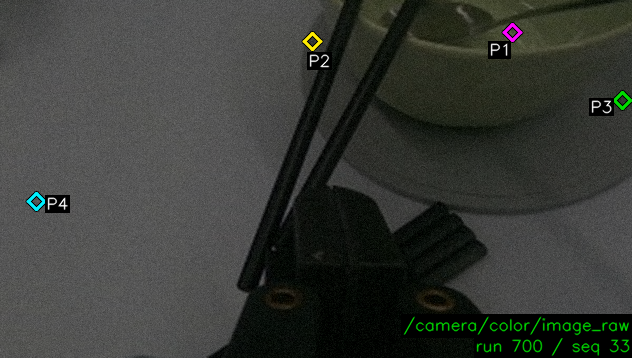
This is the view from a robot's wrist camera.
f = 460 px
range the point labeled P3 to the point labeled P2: 138 millimetres.
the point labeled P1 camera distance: 208 millimetres.
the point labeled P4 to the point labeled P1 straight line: 225 millimetres.
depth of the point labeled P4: 197 millimetres.
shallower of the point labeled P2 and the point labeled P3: The point labeled P3.
